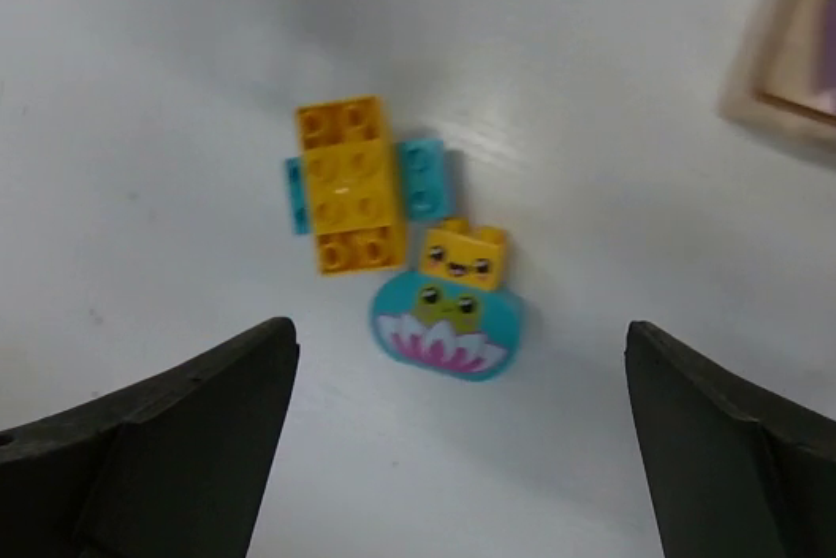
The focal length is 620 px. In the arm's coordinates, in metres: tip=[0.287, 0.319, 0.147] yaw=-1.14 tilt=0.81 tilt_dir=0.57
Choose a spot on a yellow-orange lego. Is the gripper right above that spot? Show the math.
Yellow-orange lego: pixel (466, 257)
Going straight down, the gripper lands at: (515, 277)
Offset right in the picture ≈ -0.017 m
Offset up in the picture ≈ 0.011 m
Picture right, in the arm's axes = (cos(yaw), sin(yaw)) = (cos(-1.14), sin(-1.14)) = (0.418, -0.909)
Picture up, in the arm's axes = (-sin(yaw), cos(yaw)) = (0.909, 0.418)
Move = offset right * picture right + offset up * picture up = -0.017 * (0.418, -0.909) + 0.011 * (0.909, 0.418) = (0.003, 0.020) m
New position = tip + move = (0.287, 0.319) + (0.003, 0.020) = (0.290, 0.339) m
Length of the move = sqrt(0.003^2 + 0.020^2) = 0.02022 m
Lined up (within 0.02 m)? 0.02022 >= 0.02, so no
